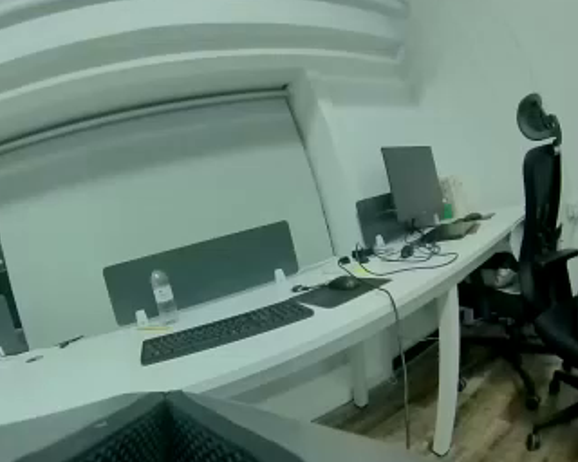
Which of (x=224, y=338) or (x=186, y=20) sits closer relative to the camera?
(x=224, y=338)

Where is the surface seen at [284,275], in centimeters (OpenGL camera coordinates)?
(-1.5, -18.8, -119.9)

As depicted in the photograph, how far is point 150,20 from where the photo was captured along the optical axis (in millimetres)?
1019

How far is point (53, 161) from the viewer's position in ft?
3.175

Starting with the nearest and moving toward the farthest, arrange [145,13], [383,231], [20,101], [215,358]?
[215,358], [20,101], [145,13], [383,231]

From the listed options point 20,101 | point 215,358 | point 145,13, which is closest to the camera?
point 215,358

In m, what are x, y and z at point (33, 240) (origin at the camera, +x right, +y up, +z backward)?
(-1.137, -0.021, -0.873)

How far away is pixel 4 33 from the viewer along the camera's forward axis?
0.649 meters

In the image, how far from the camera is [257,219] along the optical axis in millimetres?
1470

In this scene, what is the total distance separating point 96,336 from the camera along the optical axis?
766mm

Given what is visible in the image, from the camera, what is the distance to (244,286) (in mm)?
1096

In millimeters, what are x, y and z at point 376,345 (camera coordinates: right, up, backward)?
(524, -624, -1558)

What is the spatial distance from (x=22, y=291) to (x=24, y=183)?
546 millimetres

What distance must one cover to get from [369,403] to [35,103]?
220.5 centimetres

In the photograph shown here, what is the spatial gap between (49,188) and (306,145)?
1.443 metres

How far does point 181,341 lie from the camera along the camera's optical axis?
2.007ft

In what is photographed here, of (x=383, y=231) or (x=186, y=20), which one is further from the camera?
(x=383, y=231)

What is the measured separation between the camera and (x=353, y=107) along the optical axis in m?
1.692

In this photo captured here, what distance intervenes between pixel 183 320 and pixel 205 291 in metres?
0.179

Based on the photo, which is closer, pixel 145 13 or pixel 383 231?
pixel 145 13

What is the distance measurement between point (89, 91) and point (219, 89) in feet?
2.312

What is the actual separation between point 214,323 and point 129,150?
3.251ft

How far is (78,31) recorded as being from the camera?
2.753 feet
